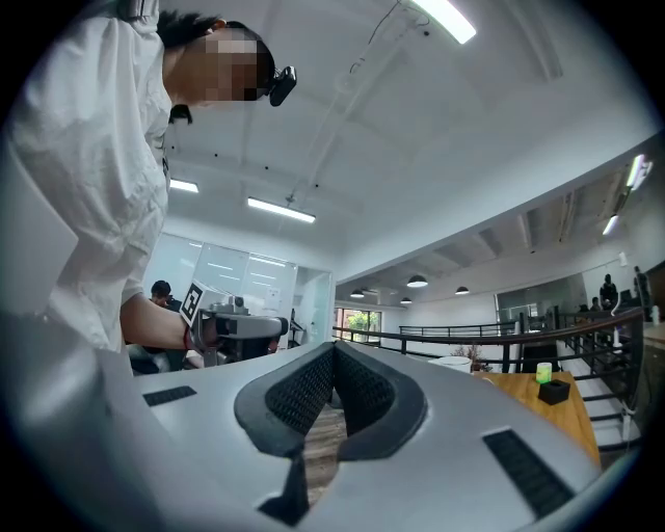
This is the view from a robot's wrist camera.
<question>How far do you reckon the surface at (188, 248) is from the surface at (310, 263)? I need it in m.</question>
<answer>The distance from the surface at (188, 248) to the surface at (310, 263) is 2.97m.</answer>
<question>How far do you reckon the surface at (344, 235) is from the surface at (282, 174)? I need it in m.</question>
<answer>The distance from the surface at (344, 235) to the surface at (282, 174) is 2.34m.</answer>
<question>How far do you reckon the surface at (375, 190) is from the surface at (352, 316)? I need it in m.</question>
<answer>The distance from the surface at (375, 190) to the surface at (352, 316) is 5.45m.</answer>
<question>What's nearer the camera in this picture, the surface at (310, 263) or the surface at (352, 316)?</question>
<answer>In this photo, of the surface at (310, 263) and the surface at (352, 316), the one closer to the camera is the surface at (310, 263).</answer>
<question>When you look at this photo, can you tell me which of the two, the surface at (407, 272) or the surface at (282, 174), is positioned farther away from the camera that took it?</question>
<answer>Between the surface at (282, 174) and the surface at (407, 272), the one that lies farther from the camera is the surface at (407, 272).</answer>
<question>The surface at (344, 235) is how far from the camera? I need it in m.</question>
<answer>From where the picture was taken, the surface at (344, 235) is about 4.50m away.</answer>
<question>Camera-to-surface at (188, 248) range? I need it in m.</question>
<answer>The range from the camera to the surface at (188, 248) is 2.82m.</answer>
